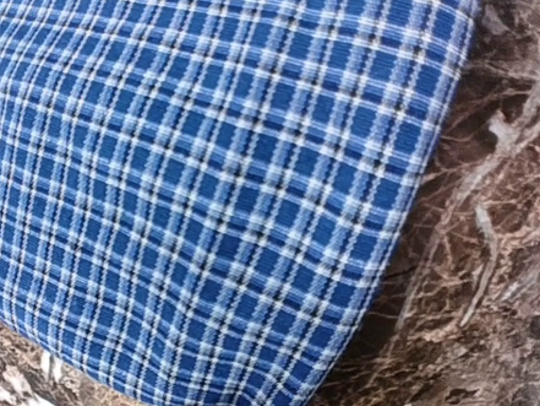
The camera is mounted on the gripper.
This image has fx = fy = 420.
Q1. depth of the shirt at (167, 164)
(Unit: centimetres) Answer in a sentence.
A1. Measured from the camera, the shirt at (167, 164) is 8.6 cm away.

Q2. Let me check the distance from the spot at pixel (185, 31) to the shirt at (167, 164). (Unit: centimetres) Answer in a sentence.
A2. The vector from the spot at pixel (185, 31) to the shirt at (167, 164) has a length of 2.9 cm.

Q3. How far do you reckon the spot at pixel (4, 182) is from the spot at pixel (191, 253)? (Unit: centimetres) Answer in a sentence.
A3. The spot at pixel (4, 182) and the spot at pixel (191, 253) sit about 5.6 cm from each other.

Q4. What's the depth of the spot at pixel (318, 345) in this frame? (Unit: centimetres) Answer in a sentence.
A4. The spot at pixel (318, 345) lies at roughly 8.1 cm from the camera.

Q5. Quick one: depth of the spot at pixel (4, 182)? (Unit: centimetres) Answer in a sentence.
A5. The camera sees the spot at pixel (4, 182) at a depth of 9.4 cm.

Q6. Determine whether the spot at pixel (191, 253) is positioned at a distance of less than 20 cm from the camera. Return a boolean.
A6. true

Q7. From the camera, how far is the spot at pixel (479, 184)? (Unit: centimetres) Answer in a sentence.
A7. The camera is separated from the spot at pixel (479, 184) by 8.0 cm.

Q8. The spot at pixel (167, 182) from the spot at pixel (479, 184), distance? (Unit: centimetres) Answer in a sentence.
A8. The distance from the spot at pixel (167, 182) to the spot at pixel (479, 184) is 6.5 cm.

